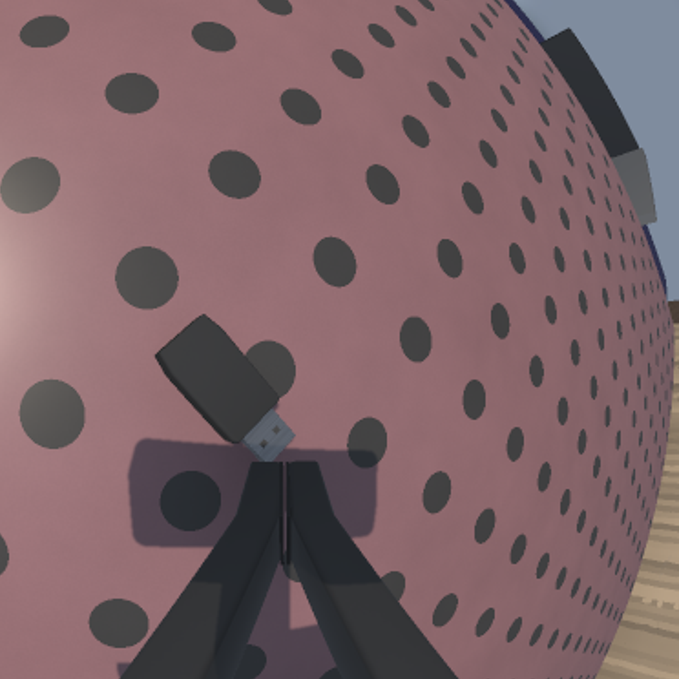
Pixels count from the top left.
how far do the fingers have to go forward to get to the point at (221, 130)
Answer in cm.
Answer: 3.9 cm from the fingertips.
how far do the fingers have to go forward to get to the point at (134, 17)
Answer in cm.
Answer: 4.0 cm from the fingertips.
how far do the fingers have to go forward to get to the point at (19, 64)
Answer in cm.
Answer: 1.5 cm from the fingertips.
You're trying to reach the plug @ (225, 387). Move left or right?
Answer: Should be left.
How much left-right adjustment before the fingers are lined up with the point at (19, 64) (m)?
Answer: 0.084 m to the left, more or less.
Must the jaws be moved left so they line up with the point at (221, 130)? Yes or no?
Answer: Yes
